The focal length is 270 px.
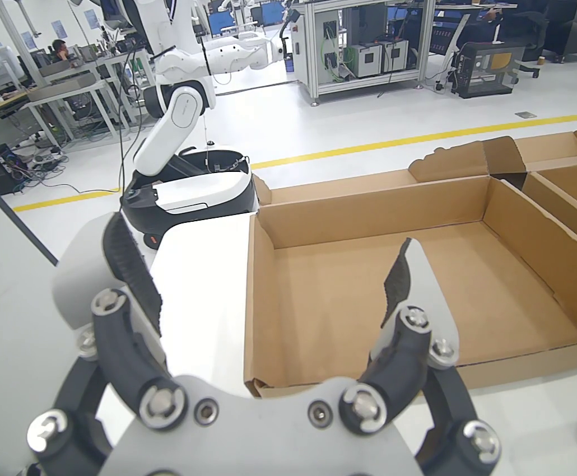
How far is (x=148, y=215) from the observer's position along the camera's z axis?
1.260 meters

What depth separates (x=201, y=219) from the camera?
1.277 m

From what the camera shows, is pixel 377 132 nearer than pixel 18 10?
Yes

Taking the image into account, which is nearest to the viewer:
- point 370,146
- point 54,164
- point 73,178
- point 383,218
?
point 383,218

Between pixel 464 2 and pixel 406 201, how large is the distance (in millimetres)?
3266

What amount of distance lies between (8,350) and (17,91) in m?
4.167

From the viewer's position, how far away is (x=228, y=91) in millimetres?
3643

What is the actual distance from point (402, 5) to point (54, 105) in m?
4.242

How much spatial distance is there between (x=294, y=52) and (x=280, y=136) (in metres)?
1.342

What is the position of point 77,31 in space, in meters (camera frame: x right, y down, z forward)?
(-3.281, -3.222, 3.523)

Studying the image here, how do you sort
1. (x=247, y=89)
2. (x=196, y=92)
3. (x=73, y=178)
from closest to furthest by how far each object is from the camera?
(x=196, y=92) → (x=73, y=178) → (x=247, y=89)

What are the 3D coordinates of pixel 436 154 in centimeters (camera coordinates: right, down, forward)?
(25.7, -14.5, 47.6)

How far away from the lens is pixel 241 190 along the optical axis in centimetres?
132.6

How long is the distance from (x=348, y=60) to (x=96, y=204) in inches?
113.29

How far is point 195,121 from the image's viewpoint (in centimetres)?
119.7

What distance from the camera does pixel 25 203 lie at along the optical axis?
7.144ft

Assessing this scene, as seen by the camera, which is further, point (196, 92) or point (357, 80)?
point (357, 80)

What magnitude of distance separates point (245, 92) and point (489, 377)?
13.040 ft

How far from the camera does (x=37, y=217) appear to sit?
1.963 metres

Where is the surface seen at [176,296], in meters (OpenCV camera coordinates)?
(-0.151, 0.080, 0.353)

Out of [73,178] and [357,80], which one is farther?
[357,80]

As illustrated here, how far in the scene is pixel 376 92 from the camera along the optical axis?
2.899 metres

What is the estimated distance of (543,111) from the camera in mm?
2237
